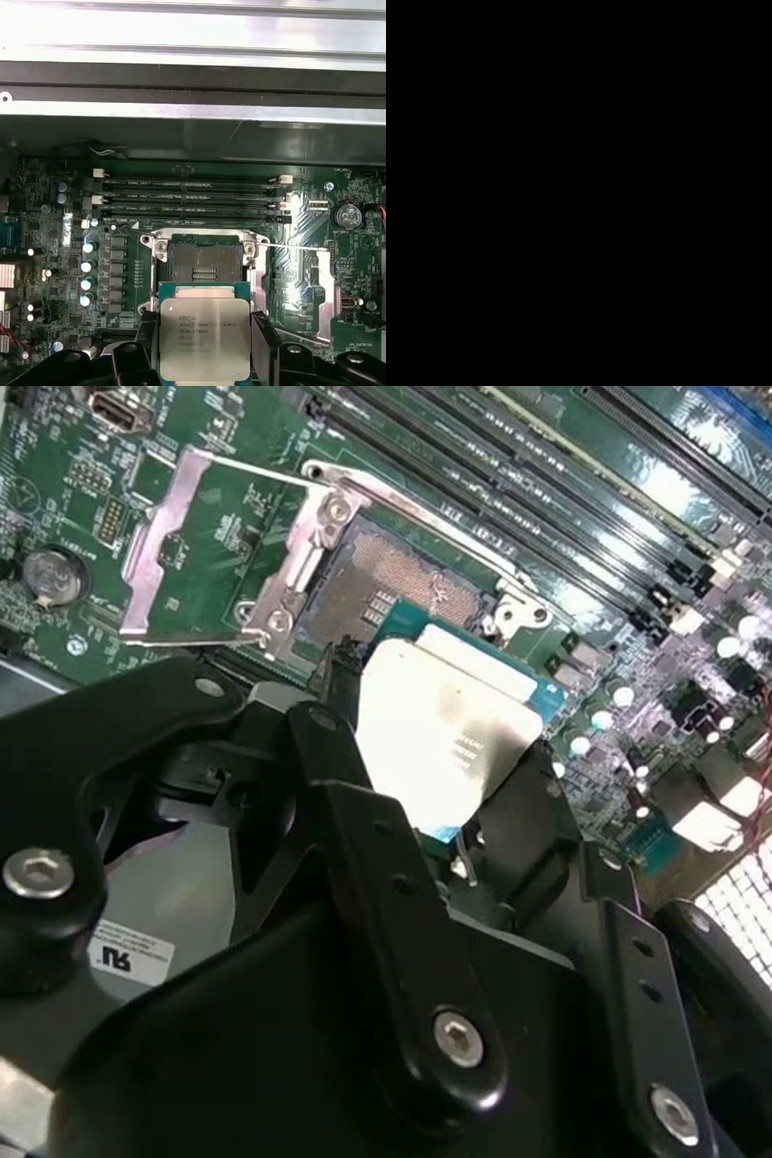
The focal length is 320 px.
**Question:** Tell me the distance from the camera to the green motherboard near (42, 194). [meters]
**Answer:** 0.253

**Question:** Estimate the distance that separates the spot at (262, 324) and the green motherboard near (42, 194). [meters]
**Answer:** 0.201

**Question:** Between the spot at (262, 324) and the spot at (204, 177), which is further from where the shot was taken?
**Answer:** spot at (204, 177)

